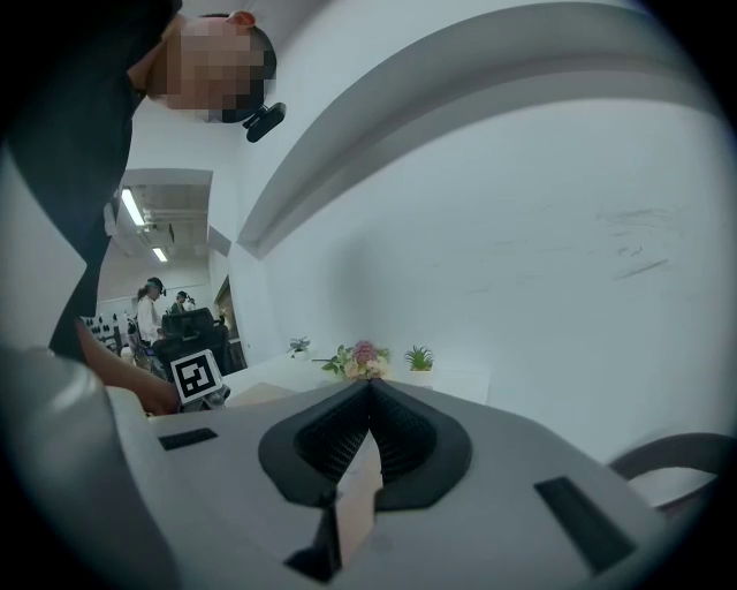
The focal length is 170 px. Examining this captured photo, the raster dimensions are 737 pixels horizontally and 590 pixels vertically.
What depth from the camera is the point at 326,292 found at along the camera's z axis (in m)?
0.656

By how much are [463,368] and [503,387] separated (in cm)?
10.5

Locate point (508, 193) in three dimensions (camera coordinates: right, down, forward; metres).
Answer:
(0.269, -0.197, 0.258)

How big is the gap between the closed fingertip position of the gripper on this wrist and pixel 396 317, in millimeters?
371

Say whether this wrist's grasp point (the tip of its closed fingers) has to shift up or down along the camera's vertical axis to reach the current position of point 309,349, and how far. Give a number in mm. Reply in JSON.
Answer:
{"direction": "down", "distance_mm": 169}

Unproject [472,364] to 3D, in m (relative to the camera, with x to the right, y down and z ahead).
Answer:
(0.234, 0.162, 0.349)

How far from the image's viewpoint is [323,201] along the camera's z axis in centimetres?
60.6

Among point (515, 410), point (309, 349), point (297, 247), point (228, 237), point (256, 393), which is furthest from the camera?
point (228, 237)

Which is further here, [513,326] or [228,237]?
[228,237]

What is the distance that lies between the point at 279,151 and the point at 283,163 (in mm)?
67

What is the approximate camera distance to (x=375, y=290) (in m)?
0.502

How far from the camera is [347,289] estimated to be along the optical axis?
0.579 metres

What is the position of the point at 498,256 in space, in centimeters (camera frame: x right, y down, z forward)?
(25.2, -7.4, 29.5)

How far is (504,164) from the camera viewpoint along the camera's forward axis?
9.74 inches

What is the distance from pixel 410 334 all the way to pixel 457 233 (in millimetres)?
274

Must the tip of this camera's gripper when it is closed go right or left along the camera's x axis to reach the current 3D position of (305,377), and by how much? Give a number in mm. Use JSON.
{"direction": "left", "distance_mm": 196}

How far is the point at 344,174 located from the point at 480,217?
0.453m

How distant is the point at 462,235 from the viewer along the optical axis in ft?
1.094

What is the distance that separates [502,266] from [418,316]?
22.2 centimetres

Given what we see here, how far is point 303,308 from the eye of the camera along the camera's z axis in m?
0.793

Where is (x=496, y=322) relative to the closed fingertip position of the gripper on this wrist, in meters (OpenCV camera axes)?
(0.267, 0.005, 0.203)

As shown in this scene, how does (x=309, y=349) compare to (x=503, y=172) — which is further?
(x=309, y=349)

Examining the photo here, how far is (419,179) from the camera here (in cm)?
36.9

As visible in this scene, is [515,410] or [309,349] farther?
[309,349]

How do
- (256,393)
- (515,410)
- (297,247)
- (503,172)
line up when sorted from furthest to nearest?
1. (297,247)
2. (256,393)
3. (515,410)
4. (503,172)

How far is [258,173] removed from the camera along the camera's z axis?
630mm

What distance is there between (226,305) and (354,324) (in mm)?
3590
